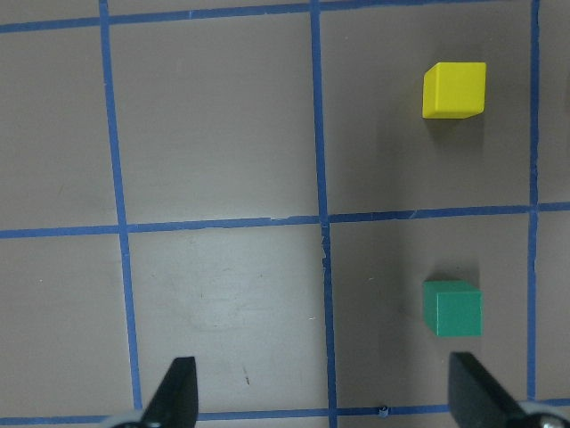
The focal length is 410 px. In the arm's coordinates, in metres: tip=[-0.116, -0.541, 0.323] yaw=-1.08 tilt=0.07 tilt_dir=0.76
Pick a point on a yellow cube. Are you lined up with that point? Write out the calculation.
Yellow cube: at (454, 85)
Going straight down, the gripper lands at: (305, 250)
Gap right in the image ≈ 0.154 m
Gap up in the image ≈ 0.174 m
Image right, in the arm's axes = (cos(yaw), sin(yaw)) = (cos(-1.08), sin(-1.08)) = (0.471, -0.882)
Image up, in the arm's axes = (-sin(yaw), cos(yaw)) = (0.882, 0.471)
Move = gap right · image right + gap up · image up = 0.154 · (0.471, -0.882) + 0.174 · (0.882, 0.471) = (0.226, -0.054) m
Goal = tip + move = (-0.116, -0.541) + (0.226, -0.054) = (0.110, -0.595) m
Length of the move = √(0.226² + (-0.054)²) = 0.232 m
Lined up (within 0.02 m)? 0.232 ≥ 0.02, so no
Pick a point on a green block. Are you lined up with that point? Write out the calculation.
Green block: at (451, 302)
Going straight down, the gripper lands at: (305, 250)
Gap right in the image ≈ 0.154 m
Gap up in the image ≈ -0.052 m
Image right, in the arm's axes = (cos(yaw), sin(yaw)) = (cos(-1.08), sin(-1.08)) = (0.471, -0.882)
Image up, in the arm's axes = (-sin(yaw), cos(yaw)) = (0.882, 0.471)
Move = gap right · image right + gap up · image up = 0.154 · (0.471, -0.882) + (-0.052) · (0.882, 0.471) = (0.027, -0.160) m
Goal = tip + move = (-0.116, -0.541) + (0.027, -0.160) = (-0.089, -0.701) m
Length of the move = √(0.027² + (-0.160)²) = 0.162 m
Lined up (within 0.02 m)? 0.162 ≥ 0.02, so no
